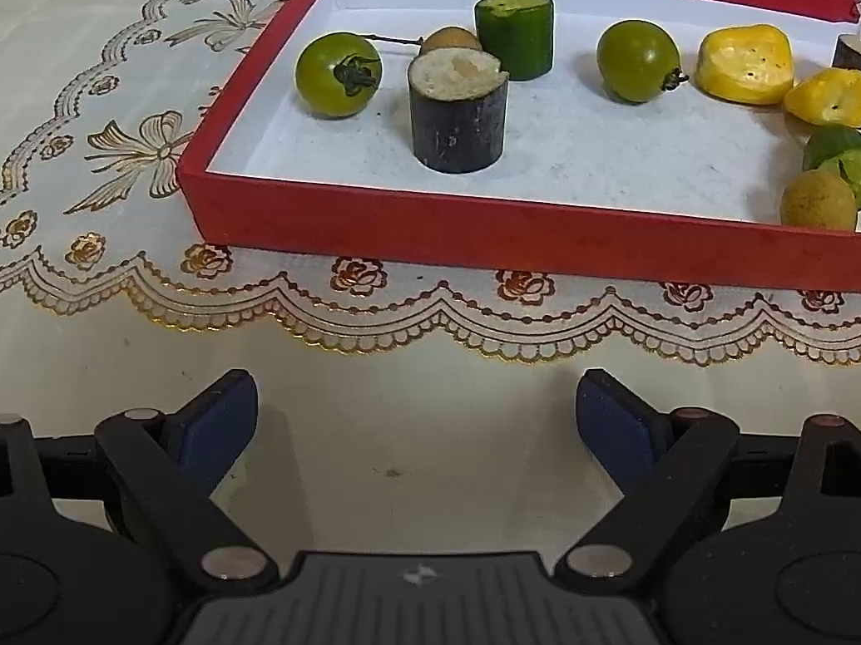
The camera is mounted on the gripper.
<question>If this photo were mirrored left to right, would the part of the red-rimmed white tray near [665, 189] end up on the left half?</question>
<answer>yes</answer>
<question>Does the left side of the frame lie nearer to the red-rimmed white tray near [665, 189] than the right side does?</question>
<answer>no</answer>
